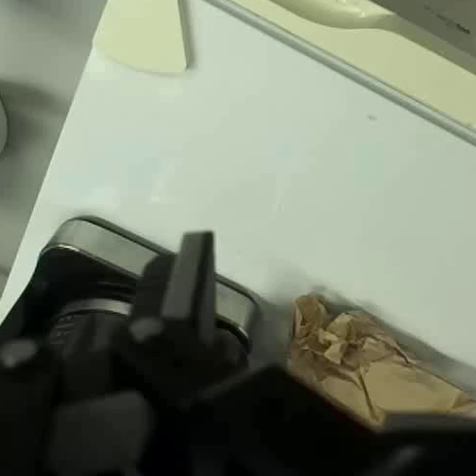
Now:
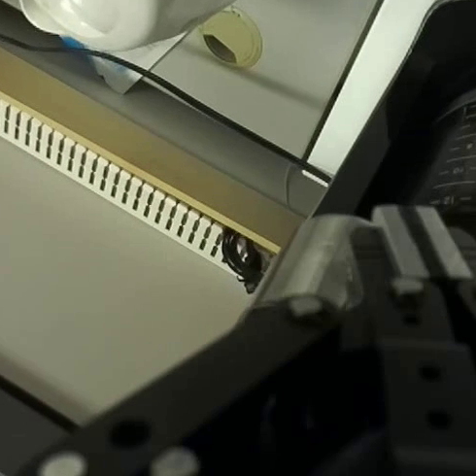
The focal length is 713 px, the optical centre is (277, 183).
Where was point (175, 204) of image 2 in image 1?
out of view
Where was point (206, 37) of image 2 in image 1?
out of view
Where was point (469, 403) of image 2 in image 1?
on the gripper
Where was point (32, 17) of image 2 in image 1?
out of view
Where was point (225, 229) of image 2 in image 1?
out of view
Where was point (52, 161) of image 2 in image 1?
out of view
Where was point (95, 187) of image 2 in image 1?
out of view
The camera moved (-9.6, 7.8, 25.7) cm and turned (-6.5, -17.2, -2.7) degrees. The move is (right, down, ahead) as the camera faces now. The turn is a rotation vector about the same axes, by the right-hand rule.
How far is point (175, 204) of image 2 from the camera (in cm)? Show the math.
In image 1: out of view, so can't triangulate
Depth by eye ~ 68.1 cm
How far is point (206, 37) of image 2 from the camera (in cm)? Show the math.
In image 1: out of view, so can't triangulate
Depth by eye ~ 71.2 cm
